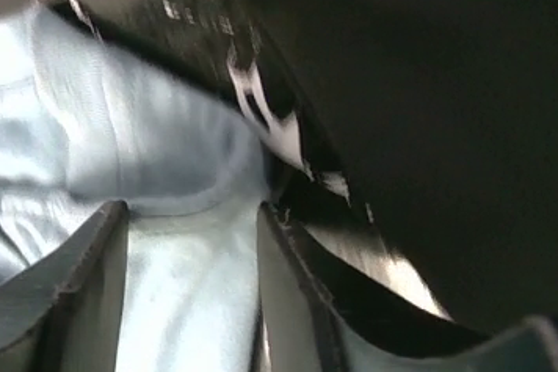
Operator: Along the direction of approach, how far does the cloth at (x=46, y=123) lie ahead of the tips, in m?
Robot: 0.040 metres in the pointing direction.
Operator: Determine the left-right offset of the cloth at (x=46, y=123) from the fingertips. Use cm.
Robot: Probably 4.3 centimetres to the left.
